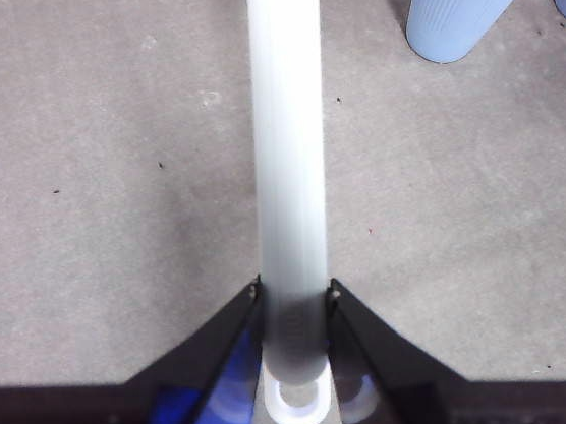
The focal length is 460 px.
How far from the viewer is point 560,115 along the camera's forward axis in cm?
36.2

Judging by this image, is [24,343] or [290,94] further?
[24,343]

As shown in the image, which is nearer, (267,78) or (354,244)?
(267,78)

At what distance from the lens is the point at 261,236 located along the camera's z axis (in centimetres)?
12.1

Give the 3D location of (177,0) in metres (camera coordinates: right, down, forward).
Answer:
(-0.088, -0.178, 0.389)

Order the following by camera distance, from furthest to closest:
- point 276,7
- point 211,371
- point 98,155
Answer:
1. point 98,155
2. point 276,7
3. point 211,371

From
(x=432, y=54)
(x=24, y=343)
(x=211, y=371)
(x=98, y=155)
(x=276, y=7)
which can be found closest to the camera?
(x=211, y=371)

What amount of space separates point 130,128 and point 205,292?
0.447 ft

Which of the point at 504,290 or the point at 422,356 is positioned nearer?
the point at 422,356

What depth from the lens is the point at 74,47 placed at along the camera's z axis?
36.9cm

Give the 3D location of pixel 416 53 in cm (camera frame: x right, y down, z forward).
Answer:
(11.1, -13.2, 37.8)

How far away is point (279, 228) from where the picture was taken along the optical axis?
0.117m

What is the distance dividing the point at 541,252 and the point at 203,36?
12.02 inches

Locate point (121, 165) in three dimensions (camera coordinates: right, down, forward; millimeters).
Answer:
(-116, -34, 335)

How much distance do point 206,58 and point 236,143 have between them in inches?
3.19

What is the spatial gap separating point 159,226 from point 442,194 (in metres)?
0.203

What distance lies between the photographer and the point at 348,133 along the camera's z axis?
1.147 feet

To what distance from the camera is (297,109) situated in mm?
113

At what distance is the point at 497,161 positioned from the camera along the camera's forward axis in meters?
0.346

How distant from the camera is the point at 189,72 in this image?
1.194 ft

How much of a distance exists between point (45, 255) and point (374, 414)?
0.935 ft

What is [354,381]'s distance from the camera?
9.7 cm

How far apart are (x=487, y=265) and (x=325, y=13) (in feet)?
0.795
